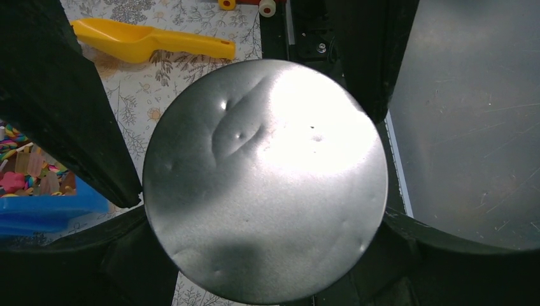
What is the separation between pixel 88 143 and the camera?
7.7cm

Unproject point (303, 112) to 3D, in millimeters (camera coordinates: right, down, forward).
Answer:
(11, -15, 95)

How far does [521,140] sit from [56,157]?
1.619ft

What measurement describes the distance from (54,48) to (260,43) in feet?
1.228

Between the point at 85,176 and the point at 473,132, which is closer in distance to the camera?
the point at 85,176

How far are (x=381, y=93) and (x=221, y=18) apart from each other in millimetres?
414

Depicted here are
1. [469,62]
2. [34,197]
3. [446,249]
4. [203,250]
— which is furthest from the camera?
[469,62]

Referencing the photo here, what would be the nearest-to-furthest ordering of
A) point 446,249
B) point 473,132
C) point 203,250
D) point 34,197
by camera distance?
point 446,249, point 203,250, point 34,197, point 473,132

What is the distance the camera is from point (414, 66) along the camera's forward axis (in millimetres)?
404

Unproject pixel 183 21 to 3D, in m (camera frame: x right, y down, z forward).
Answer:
(-0.140, -0.213, 0.430)

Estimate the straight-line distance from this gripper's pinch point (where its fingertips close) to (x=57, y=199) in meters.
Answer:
0.224

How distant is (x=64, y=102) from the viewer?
0.236 ft

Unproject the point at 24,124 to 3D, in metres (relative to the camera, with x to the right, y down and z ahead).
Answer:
(-0.058, -0.007, 0.064)

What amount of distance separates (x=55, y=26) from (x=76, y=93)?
0.020 m

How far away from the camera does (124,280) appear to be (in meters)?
0.079

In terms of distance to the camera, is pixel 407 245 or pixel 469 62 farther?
pixel 469 62

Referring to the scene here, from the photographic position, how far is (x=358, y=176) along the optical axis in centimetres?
9.0

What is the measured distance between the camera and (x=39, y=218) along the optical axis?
0.893ft

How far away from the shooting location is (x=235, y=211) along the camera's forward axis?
8.7cm

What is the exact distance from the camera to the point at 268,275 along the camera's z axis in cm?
8.4

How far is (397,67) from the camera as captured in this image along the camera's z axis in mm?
84

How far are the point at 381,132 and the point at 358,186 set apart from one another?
0.303 metres

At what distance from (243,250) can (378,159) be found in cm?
5.3

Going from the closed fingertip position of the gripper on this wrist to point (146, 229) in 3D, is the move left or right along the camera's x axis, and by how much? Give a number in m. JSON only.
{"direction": "left", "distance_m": 0.040}

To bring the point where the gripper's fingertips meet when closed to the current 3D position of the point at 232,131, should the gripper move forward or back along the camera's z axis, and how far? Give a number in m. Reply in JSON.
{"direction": "back", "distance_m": 0.056}

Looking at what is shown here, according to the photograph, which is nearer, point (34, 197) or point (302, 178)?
point (302, 178)

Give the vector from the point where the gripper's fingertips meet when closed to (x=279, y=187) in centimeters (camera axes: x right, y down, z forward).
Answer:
(0.5, -0.9, -6.0)
